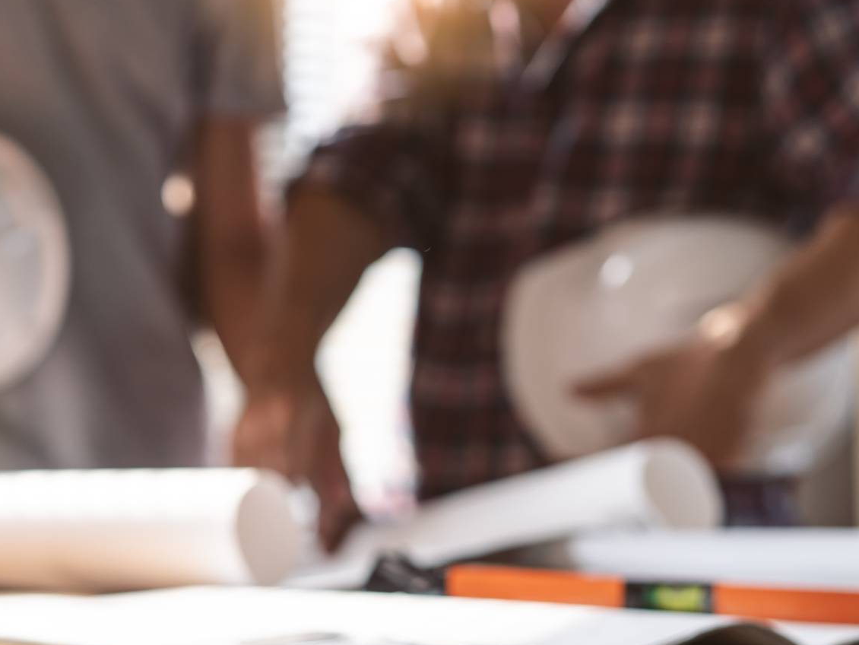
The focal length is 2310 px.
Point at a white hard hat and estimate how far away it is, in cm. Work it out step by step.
Location: (648, 318)
Opposite edges: (505, 306), (853, 373)
Span in the image = √((853 − 505)² + (373 − 306)²) = 354 px
True span ≈ 27.5 cm
Distance from the camera = focal length × true span ÷ span in the image = 2310 × 27.5 ÷ 354 = 179.4 cm
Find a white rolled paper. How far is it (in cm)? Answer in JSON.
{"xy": [76, 526], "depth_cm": 141.4}
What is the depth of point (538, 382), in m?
1.84
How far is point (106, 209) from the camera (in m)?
1.83
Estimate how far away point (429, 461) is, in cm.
198.0
